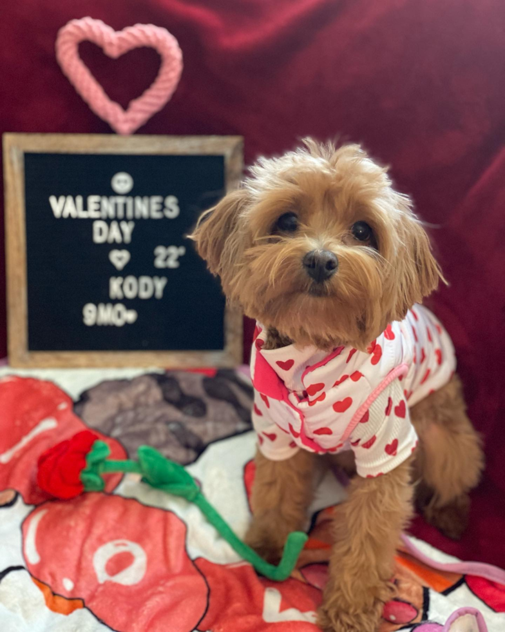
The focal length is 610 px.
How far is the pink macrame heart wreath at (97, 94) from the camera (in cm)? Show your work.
Opposite edges: (56, 60), (182, 60)
Actual size ≈ 12.5 cm
Size in the image = 182 - 56 = 126 px
Depth = focal length · actual size / size in the image = 610 · 12.5 / 126 = 60.5 cm
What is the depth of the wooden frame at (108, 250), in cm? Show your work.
Opposite edges: (7, 316), (242, 316)
Actual size ≈ 25.9 cm
Size in the image = 242 - 7 = 235 px
Depth = focal length · actual size / size in the image = 610 · 25.9 / 235 = 67.2 cm
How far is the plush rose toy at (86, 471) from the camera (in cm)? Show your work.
Opposite edges: (44, 452), (301, 549)
Actual size ≈ 23.9 cm
Size in the image = √((301 - 44)² + (549 - 452)²) = 275 px
Depth = focal length · actual size / size in the image = 610 · 23.9 / 275 = 53.0 cm
